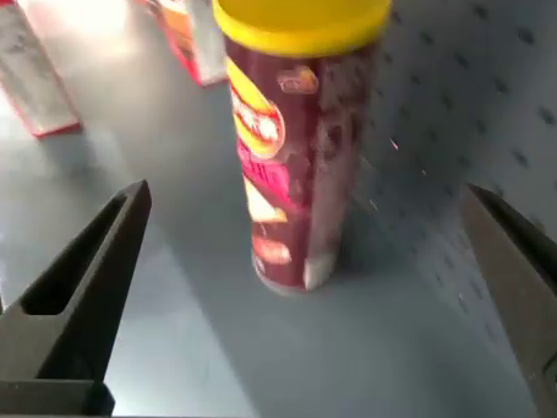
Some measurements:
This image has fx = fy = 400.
Out of the spot at (x=241, y=253) and the spot at (x=146, y=14), closest to the camera is the spot at (x=241, y=253).
Relative to the camera, the spot at (x=149, y=410) sits at a depth of 272 mm.
Seen from the camera, the spot at (x=109, y=28) lies at a depth of 557 mm.
The additional distance from the camera to the spot at (x=100, y=178), beyond the spot at (x=340, y=107), is 215 mm.
